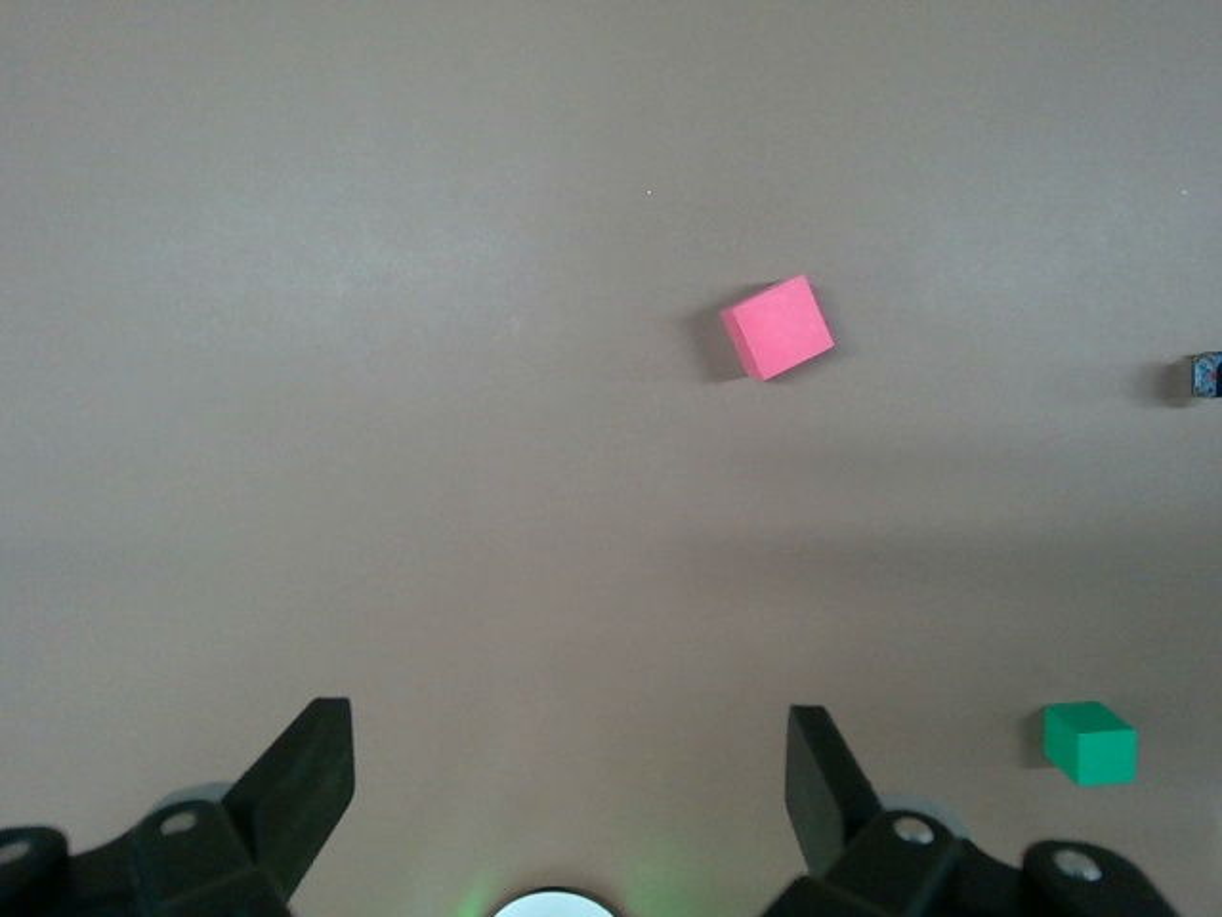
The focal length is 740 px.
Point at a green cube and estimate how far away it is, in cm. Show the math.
Pixel: (1089, 740)
Endpoints: (1091, 702), (1091, 784)
Size in the image = 784 − 702 = 82 px
True size ≈ 7.0 cm
Distance = focal length × true size ÷ size in the image = 740 × 7.0 ÷ 82 = 63.2 cm
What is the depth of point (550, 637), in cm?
65.5
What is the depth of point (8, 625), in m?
0.651
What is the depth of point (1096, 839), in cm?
69.1
